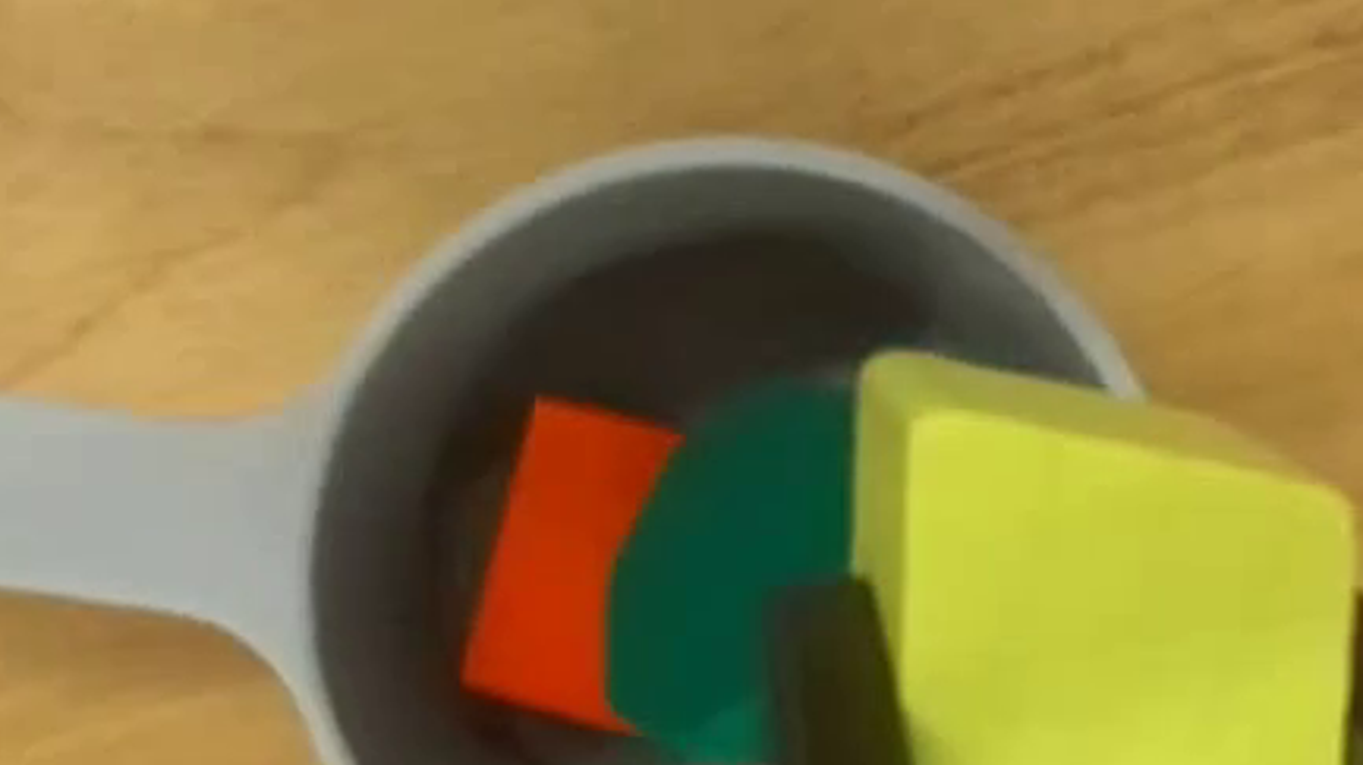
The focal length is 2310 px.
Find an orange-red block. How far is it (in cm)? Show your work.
Position in the image: (568, 558)
Opposite edges: (541, 712), (601, 410)
Apparent size = sqrt((601 - 541)^2 + (712 - 410)^2) = 308 px
Actual size ≈ 3.3 cm
Distance = focal length * actual size / apparent size = 2310 * 3.3 / 308 = 24.8 cm
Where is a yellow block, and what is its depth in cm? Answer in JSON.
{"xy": [1128, 631], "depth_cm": 14.6}
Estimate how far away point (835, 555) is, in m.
0.209
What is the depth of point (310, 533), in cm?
22.2
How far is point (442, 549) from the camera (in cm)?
27.2
